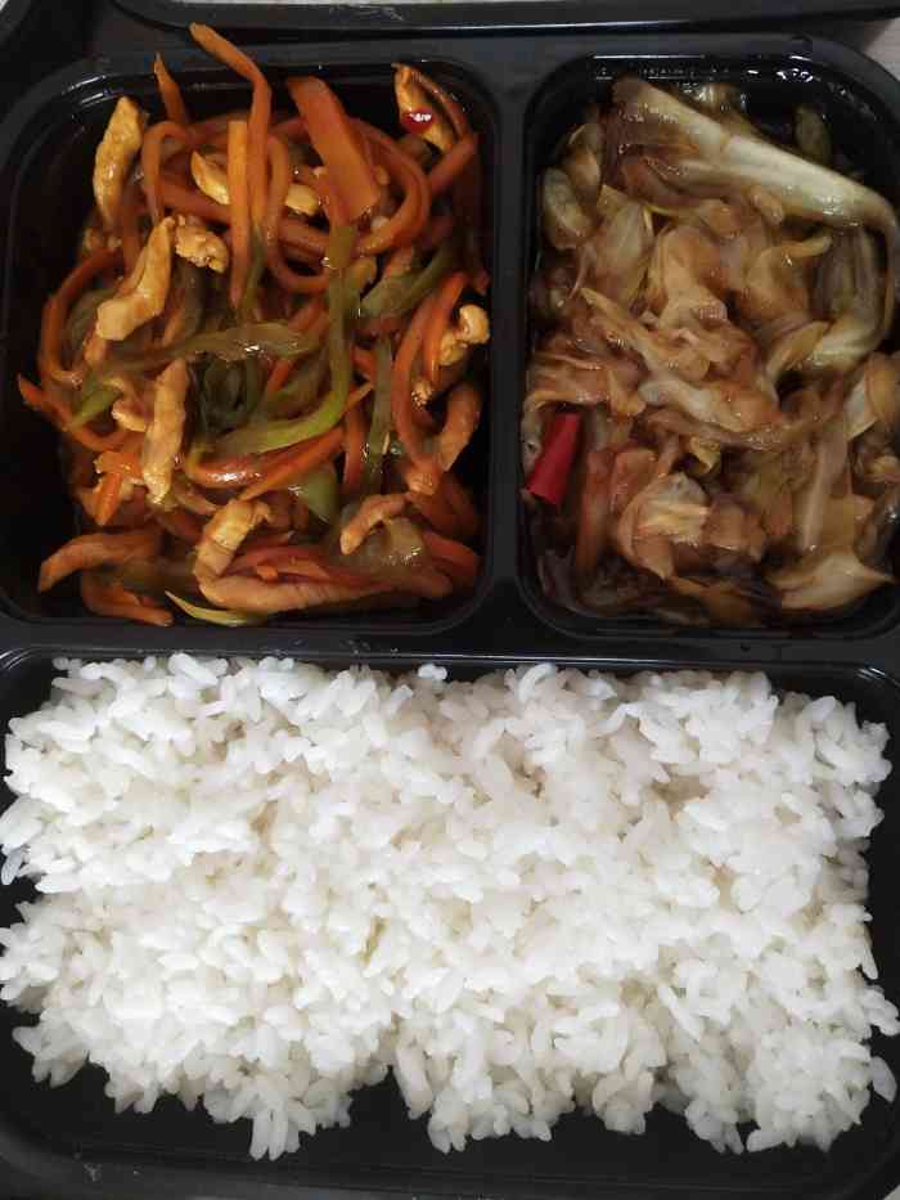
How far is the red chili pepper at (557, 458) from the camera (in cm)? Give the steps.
Opposite edges: (571, 409), (541, 502)
Physical size ≈ 2.2 cm
Apparent size = sqrt((571 - 541)^2 + (502 - 409)^2) = 98 px
Focal length ≈ 1040 px
Distance = focal length * physical size / apparent size = 1040 * 2.2 / 98 = 23.3 cm
